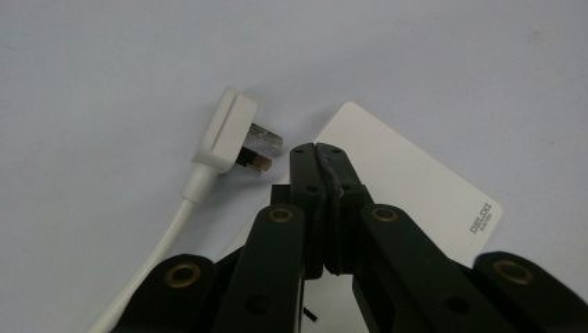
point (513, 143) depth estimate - 6.5 inches
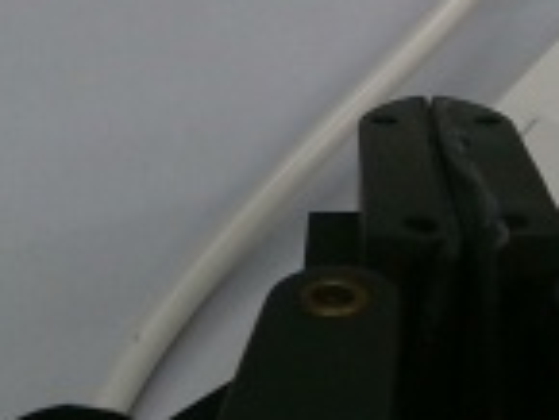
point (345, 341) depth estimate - 2.7 inches
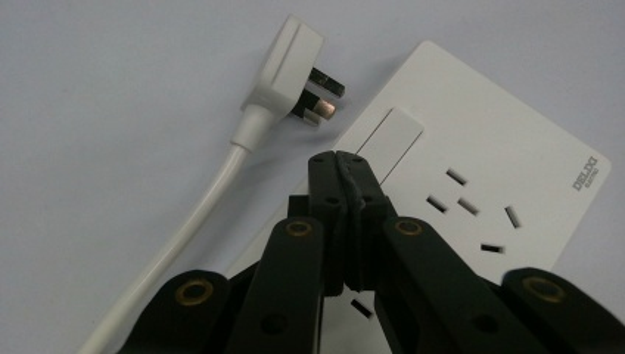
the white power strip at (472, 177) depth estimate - 4.5 inches
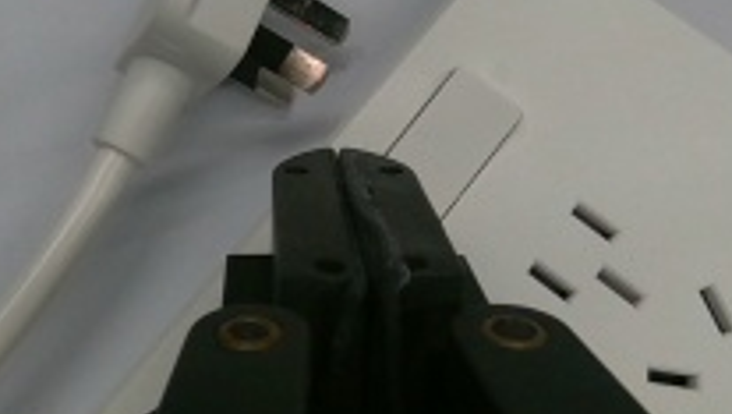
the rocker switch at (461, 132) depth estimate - 5.2 inches
